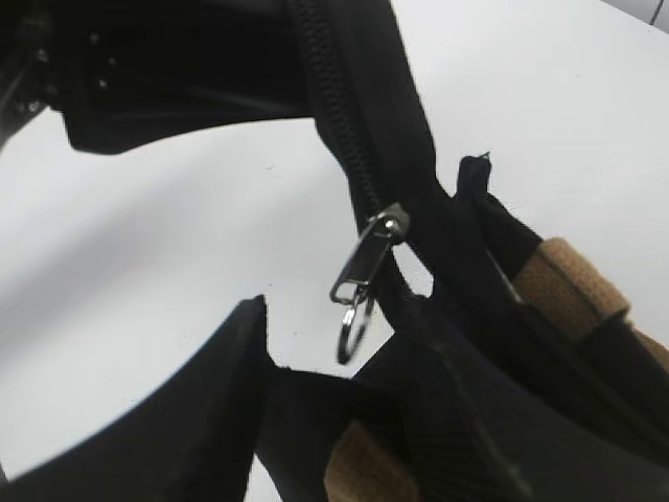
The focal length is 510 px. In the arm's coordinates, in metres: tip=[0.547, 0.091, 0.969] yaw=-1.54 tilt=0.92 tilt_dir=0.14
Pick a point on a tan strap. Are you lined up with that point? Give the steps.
Tan strap: at (569, 283)
Going straight down, the gripper lands at: (374, 437)
Error right in the picture ≈ 0.064 m
Error up in the picture ≈ 0.019 m
Picture right, in the arm's axes = (cos(yaw), sin(yaw)) = (cos(-1.54), sin(-1.54)) = (0.031, -1.000)
Picture up, in the arm's axes = (-sin(yaw), cos(yaw)) = (1.000, 0.031)
Move = error right * picture right + error up * picture up = 0.064 * (0.031, -1.000) + 0.019 * (1.000, 0.031) = (0.021, -0.063) m
Target = tip + move = (0.547, 0.091) + (0.021, -0.063) = (0.568, 0.028) m
Distance to move = sqrt(0.021^2 + (-0.063)^2) = 0.066 m
Lined up (within 0.02 m)? 0.066 >= 0.02, so no
